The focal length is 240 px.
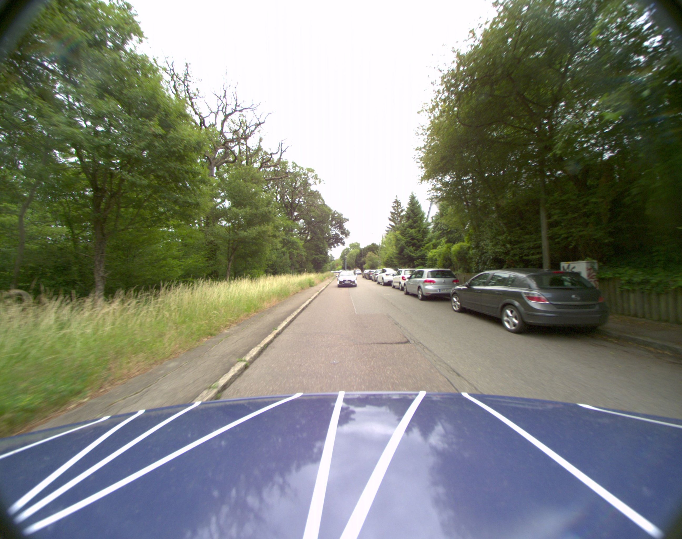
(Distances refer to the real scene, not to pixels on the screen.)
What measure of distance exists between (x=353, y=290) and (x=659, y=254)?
46.7 feet

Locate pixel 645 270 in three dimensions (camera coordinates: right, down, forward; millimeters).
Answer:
(8182, -58, 6469)

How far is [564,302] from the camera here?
15.3ft

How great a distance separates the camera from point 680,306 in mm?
4987

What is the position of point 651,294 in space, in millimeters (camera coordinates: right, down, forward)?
(7012, 495, 5436)

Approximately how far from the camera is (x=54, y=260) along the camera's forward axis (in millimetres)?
7096

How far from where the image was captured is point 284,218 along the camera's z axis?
36615 mm

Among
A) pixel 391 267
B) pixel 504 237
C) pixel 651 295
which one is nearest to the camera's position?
pixel 651 295

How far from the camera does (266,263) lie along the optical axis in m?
25.6

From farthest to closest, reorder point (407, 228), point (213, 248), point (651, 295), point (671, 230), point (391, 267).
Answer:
point (391, 267) → point (407, 228) → point (213, 248) → point (671, 230) → point (651, 295)

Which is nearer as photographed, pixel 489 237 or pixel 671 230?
pixel 671 230

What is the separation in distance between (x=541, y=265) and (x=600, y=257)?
194 cm

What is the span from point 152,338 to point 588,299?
8463mm

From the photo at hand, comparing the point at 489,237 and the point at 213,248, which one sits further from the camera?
the point at 213,248

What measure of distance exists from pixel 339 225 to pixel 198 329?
190ft

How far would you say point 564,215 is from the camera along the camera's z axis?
8.43 metres

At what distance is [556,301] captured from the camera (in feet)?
15.5

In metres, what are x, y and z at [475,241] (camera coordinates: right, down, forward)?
(7.16, -1.67, 12.93)

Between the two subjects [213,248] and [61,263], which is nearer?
[61,263]

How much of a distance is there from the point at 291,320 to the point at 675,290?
9.07 metres

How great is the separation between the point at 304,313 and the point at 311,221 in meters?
37.5

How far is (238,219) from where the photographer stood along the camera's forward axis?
1591 cm

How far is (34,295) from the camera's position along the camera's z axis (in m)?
6.82
